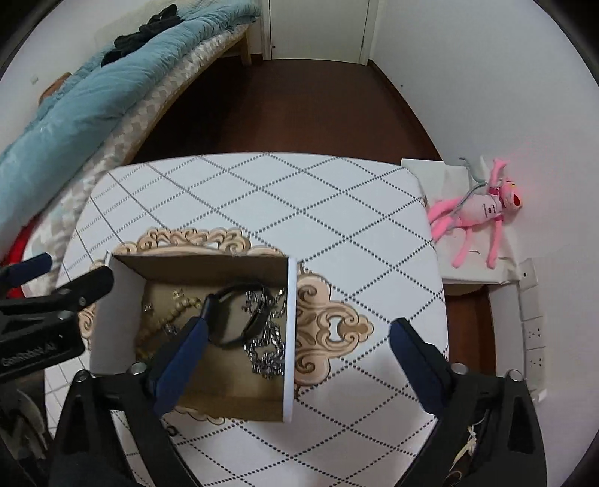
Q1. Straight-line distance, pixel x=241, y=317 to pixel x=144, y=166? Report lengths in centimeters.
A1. The distance is about 30.9 centimetres.

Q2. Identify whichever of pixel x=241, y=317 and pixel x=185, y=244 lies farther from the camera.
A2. Pixel x=185, y=244 is the more distant one.

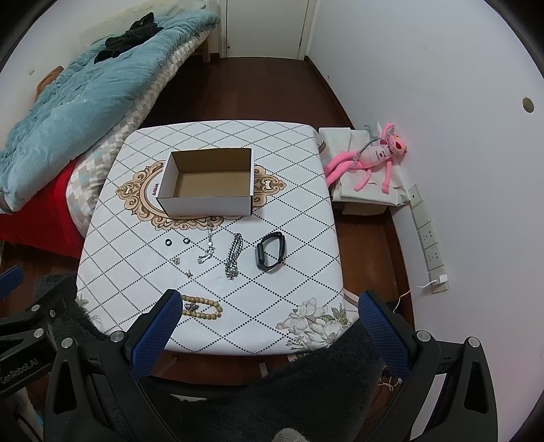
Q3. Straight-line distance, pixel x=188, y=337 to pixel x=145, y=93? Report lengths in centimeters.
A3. The distance is about 86.8 centimetres.

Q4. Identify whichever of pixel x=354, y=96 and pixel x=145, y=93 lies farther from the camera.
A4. Pixel x=354, y=96 is the more distant one.

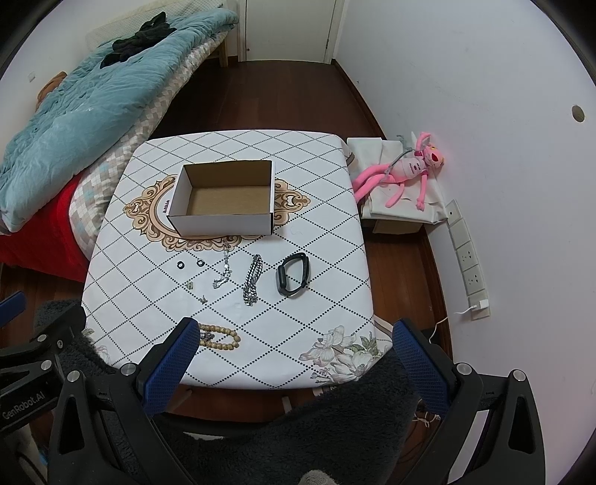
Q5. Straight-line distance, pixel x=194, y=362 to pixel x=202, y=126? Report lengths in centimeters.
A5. The distance is about 132.0 centimetres.

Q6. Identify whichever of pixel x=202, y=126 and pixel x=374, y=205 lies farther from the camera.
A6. Pixel x=202, y=126 is the more distant one.

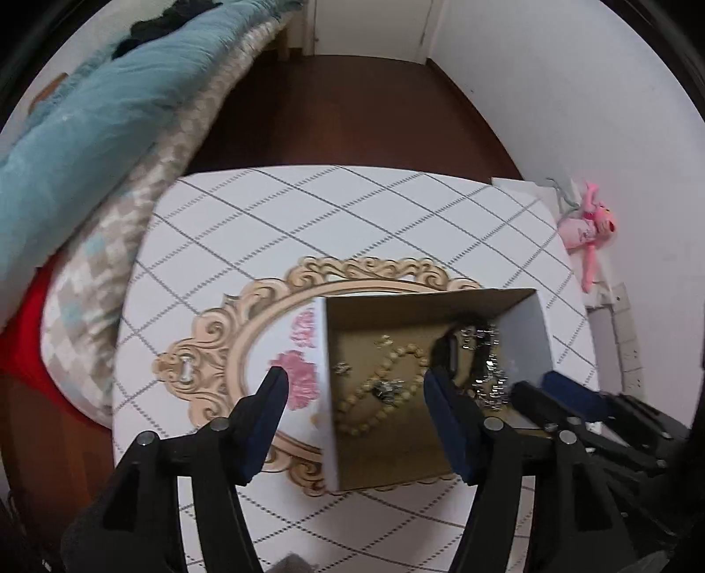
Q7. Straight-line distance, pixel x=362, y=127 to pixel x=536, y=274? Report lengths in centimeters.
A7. The distance is about 103.8 centimetres.

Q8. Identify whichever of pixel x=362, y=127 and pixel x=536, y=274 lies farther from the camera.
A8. Pixel x=362, y=127 is the more distant one.

